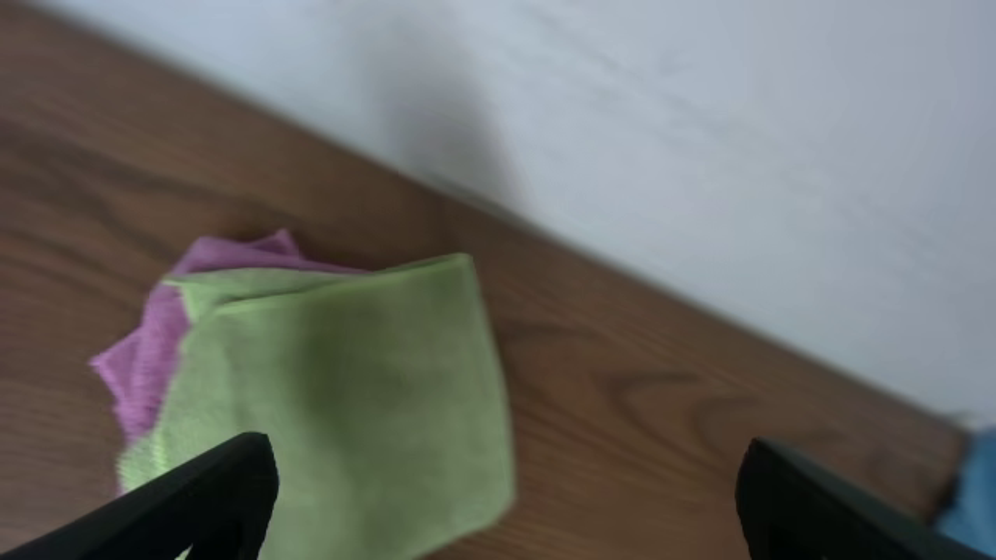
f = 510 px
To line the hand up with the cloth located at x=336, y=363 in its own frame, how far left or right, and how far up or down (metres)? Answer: 0.074 metres to the left, 0.061 metres down
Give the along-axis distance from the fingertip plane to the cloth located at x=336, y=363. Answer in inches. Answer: 4.6 inches
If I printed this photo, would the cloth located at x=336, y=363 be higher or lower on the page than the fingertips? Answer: higher
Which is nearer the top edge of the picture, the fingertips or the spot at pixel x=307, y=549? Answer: the fingertips
